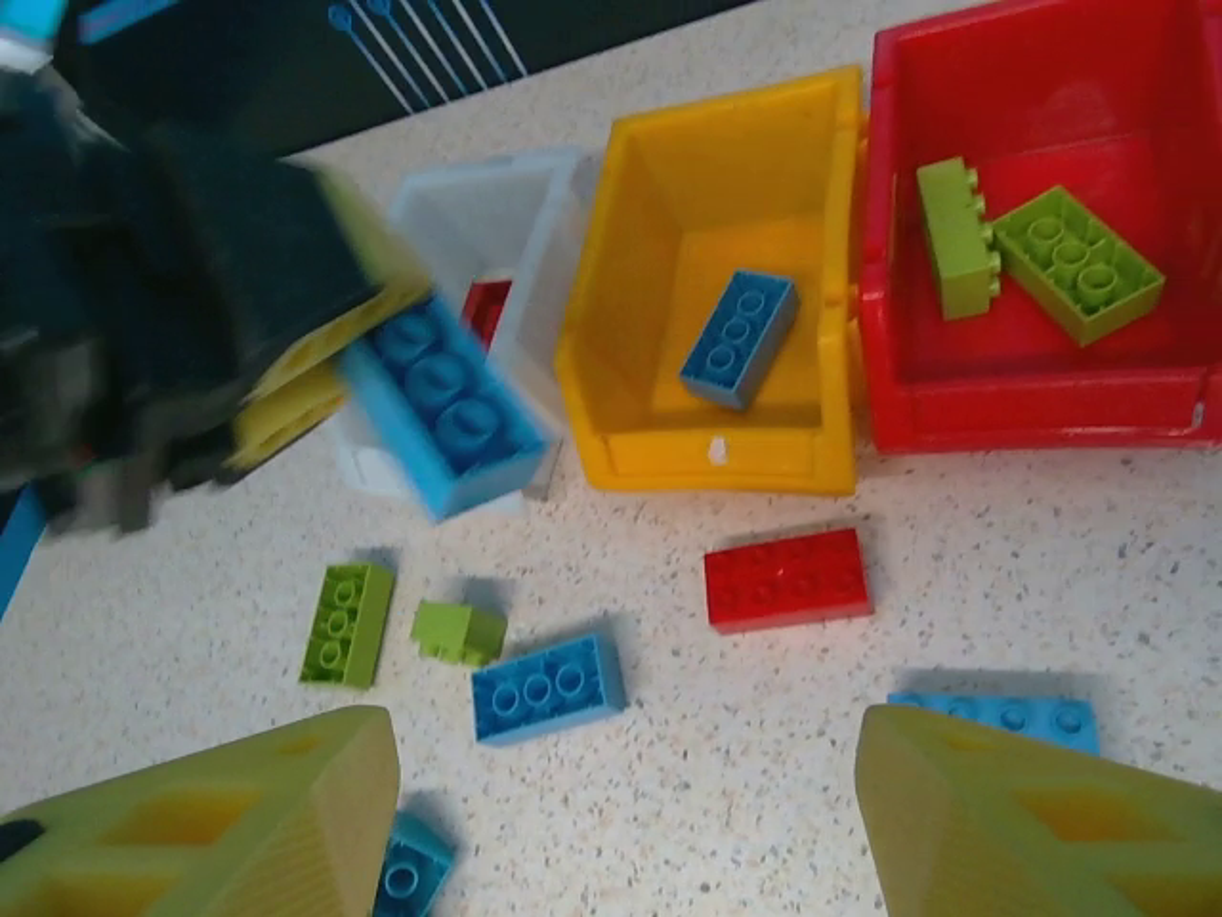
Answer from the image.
- What is the distance between the camera and the wide blue brick seen at (x=468, y=444), in cm? Just the number.
= 18.7
- Could you tell me the width of the red plastic studded brick seen at (x=795, y=581), in cm? Just the number.
= 3.3
- How wide is the wide blue brick seen at (x=468, y=444) where the fingers would close on it, in cm? Just the number.
= 3.4
- What's the biggest dimension of the wide blue brick seen at (x=468, y=444), in cm? Just the number.
= 5.4
